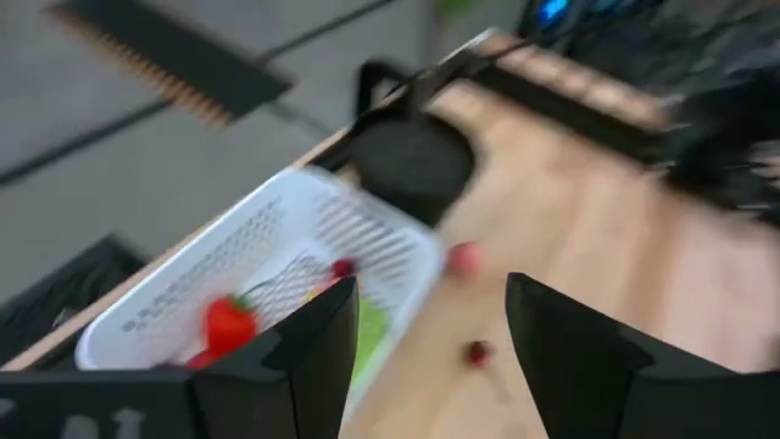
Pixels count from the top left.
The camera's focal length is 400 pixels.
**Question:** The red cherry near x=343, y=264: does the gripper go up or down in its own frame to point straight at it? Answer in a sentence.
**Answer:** To aim directly at the red cherry near x=343, y=264, the end effector must shift, in its own frame, down.

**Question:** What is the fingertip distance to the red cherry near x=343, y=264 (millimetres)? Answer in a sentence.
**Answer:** The red cherry near x=343, y=264 lies roughly 245 millimetres from the fingertips.

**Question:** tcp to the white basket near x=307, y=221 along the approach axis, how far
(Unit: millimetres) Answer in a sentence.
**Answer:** The axial distance from the jaws to the white basket near x=307, y=221 is 240 millimetres.

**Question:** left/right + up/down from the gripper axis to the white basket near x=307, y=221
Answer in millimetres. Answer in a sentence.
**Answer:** Aligning the claw with the white basket near x=307, y=221 in the end effector's frame takes 89 millimetres left and 65 millimetres down.

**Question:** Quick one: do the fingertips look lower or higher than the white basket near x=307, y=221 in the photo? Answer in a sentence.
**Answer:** In the photo, the fingertips appear lower than the white basket near x=307, y=221.

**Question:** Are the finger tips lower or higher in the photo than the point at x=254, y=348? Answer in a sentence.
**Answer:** In the photo, the finger tips appear higher than the point at x=254, y=348.

